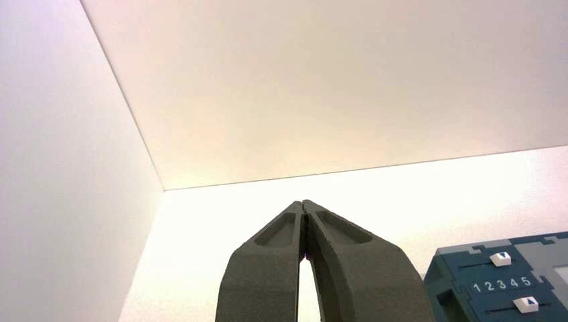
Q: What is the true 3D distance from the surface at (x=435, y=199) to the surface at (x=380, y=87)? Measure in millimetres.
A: 244 mm
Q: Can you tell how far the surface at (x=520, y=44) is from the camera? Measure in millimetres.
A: 518 mm
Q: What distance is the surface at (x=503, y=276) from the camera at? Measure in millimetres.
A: 354 mm
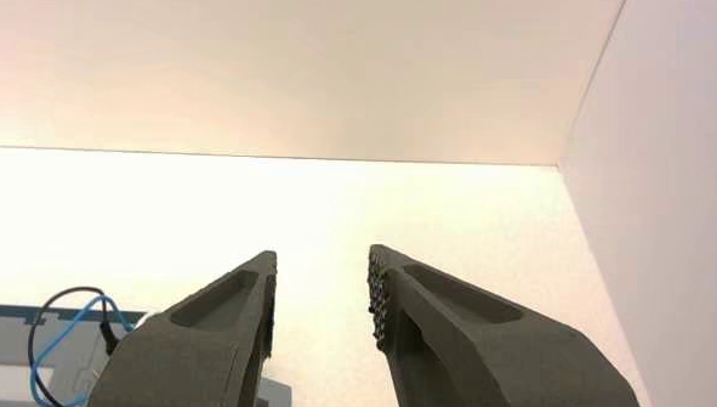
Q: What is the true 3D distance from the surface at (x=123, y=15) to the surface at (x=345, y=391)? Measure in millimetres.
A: 420 mm
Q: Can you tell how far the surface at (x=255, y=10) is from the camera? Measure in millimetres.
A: 495 mm
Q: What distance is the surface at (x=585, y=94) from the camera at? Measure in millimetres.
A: 583 mm
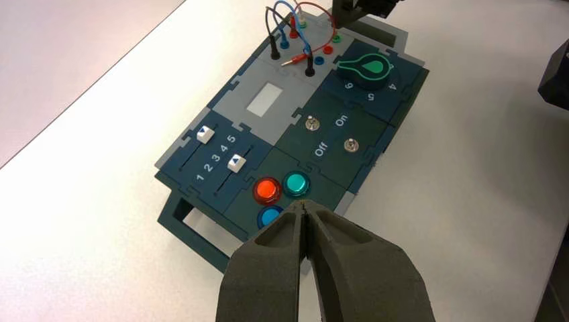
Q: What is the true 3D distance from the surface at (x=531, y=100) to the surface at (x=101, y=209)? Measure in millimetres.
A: 667 mm
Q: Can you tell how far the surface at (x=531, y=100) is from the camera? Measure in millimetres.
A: 441 mm
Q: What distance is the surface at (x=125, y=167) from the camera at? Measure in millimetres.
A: 447 mm
